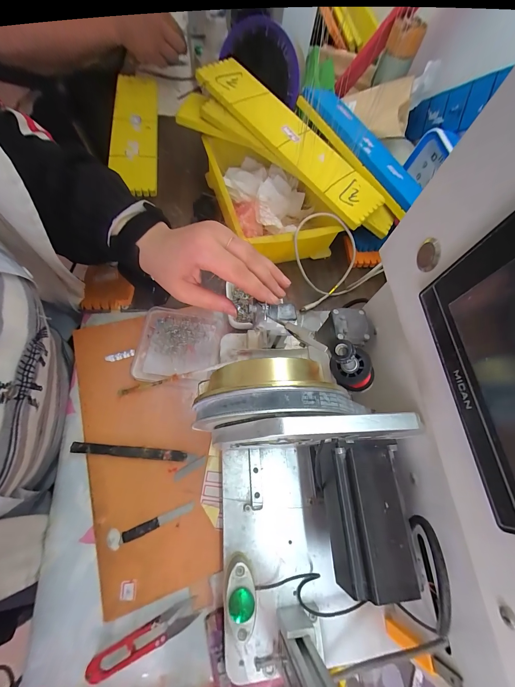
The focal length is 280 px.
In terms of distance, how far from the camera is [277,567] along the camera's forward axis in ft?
0.943

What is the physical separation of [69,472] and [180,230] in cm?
29.2

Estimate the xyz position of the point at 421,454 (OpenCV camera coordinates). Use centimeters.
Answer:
(14.3, 9.7, 24.0)

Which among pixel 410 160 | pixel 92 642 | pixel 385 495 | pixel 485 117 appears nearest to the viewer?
pixel 485 117

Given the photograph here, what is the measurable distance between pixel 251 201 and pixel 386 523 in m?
0.444

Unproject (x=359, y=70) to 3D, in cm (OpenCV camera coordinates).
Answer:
(22.2, -59.2, 59.9)

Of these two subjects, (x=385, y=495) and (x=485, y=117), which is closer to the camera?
(x=485, y=117)

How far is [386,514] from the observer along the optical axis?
0.224m

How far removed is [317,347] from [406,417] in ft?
0.255

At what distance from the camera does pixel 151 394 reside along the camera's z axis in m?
0.356

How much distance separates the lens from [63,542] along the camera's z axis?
11.38 inches

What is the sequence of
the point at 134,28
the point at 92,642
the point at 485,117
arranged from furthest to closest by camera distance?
1. the point at 134,28
2. the point at 92,642
3. the point at 485,117

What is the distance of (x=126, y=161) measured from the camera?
501mm

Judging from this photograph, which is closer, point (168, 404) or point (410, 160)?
point (168, 404)

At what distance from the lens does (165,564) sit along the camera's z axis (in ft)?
0.953

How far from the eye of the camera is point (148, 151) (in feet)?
1.671

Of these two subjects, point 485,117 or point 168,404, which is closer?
point 485,117

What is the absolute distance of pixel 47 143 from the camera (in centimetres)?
29.0

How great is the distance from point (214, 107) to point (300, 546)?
618 millimetres

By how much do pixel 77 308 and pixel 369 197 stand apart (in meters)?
0.454

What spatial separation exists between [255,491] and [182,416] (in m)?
0.127

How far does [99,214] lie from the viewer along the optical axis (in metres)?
0.277

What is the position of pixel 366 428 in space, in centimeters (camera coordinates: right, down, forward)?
(6.5, 5.0, 16.4)
